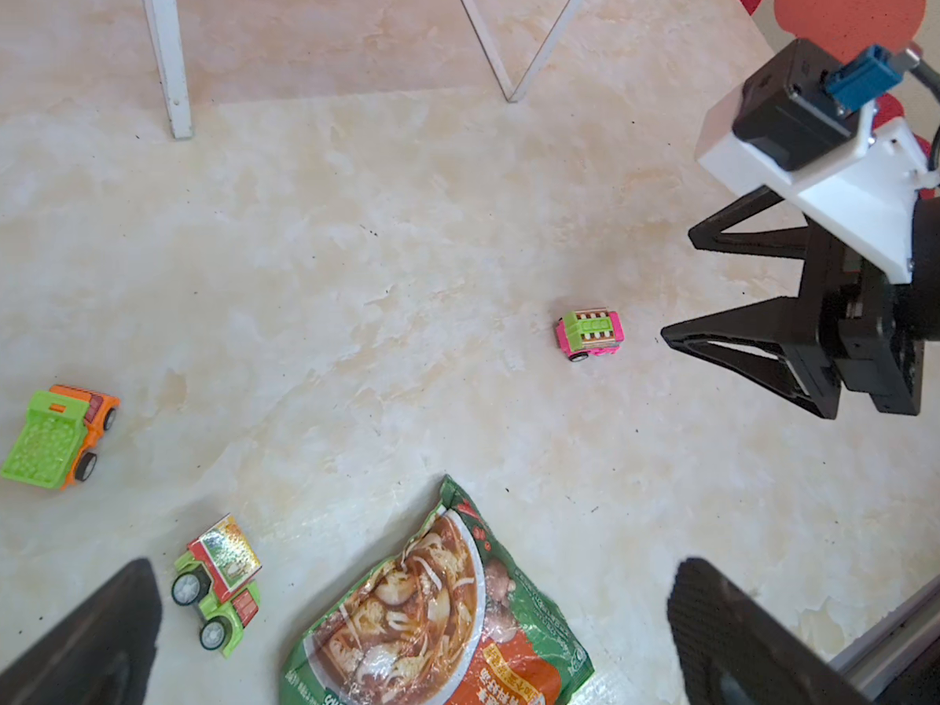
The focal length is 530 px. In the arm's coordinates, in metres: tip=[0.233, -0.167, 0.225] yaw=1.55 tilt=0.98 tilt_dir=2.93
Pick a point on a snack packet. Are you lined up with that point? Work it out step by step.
Snack packet: pixel (442, 662)
Spot straight below the gripper: (298, 581)
Gap right in the picture ≈ 0.075 m
Gap up in the picture ≈ -0.034 m
Picture right, in the arm's axes = (cos(yaw), sin(yaw)) = (cos(1.55), sin(1.55)) = (0.021, 1.000)
Picture up, in the arm's axes = (-sin(yaw), cos(yaw)) = (-1.000, 0.021)
Move = gap right × picture right + gap up × picture up = 0.075 × (0.021, 1.000) + (-0.034) × (-1.000, 0.021) = (0.036, 0.074) m
Target = tip + move = (0.233, -0.167) + (0.036, 0.074) = (0.269, -0.093) m
Distance to move = √(0.036² + 0.074²) = 0.082 m
Lined up (within 0.02 m)? 0.082 ≥ 0.02, so no
